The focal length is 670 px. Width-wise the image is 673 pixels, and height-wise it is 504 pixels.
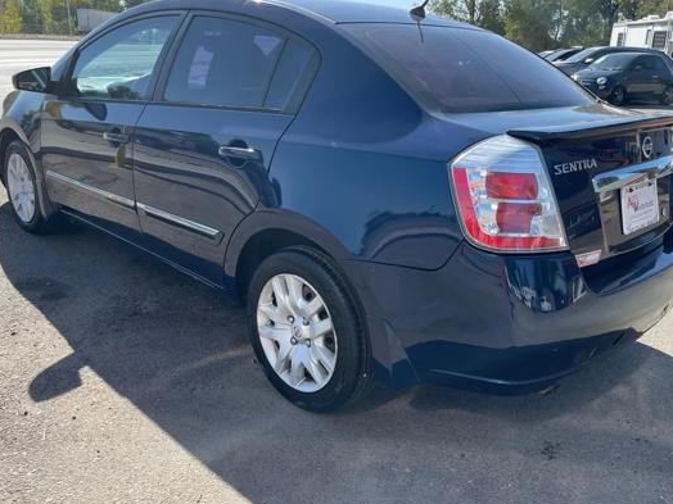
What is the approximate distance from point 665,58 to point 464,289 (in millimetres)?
18051

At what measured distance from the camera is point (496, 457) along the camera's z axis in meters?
2.62

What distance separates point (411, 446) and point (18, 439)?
1.56 m

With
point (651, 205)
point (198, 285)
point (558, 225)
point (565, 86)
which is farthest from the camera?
point (198, 285)

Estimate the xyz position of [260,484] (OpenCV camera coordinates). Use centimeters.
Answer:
(-28, 85, 247)

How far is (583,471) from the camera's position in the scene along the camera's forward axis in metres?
2.54

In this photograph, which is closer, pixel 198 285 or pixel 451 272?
pixel 451 272

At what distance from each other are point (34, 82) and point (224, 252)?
2279 mm

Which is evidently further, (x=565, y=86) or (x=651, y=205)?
(x=565, y=86)

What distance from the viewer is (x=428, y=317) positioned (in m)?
2.34

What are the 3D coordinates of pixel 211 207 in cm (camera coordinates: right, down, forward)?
(-58, -21, 309)

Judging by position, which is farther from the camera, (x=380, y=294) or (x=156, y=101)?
(x=156, y=101)

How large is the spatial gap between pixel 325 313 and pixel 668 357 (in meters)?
1.92

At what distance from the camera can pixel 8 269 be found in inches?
173

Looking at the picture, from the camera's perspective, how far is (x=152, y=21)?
12.1ft

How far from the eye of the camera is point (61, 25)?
73639 millimetres

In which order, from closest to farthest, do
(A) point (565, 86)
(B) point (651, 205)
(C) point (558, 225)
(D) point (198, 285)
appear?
(C) point (558, 225) → (B) point (651, 205) → (A) point (565, 86) → (D) point (198, 285)

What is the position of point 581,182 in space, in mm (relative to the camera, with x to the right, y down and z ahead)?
(854, -242, 2298)

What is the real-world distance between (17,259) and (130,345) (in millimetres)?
1614

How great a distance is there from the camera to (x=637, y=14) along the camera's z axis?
5307 cm

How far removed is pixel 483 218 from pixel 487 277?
0.20 meters

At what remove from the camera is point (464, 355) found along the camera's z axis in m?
2.33

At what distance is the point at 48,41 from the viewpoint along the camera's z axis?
47.8 meters
